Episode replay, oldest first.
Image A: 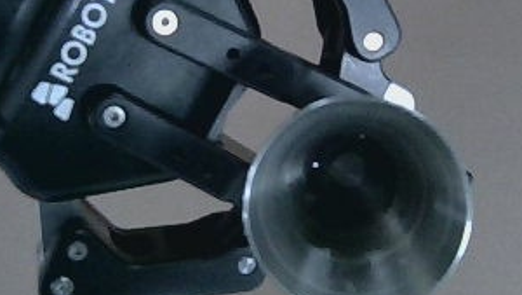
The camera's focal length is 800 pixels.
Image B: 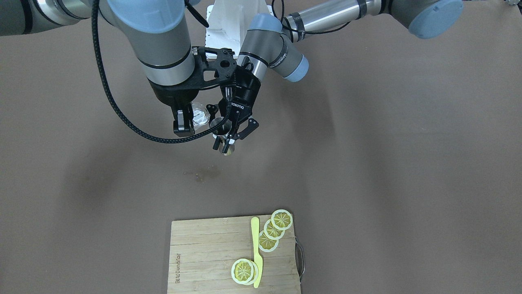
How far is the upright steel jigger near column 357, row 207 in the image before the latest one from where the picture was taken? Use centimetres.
20.7 cm
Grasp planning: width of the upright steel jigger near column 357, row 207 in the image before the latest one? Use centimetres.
4.6 cm
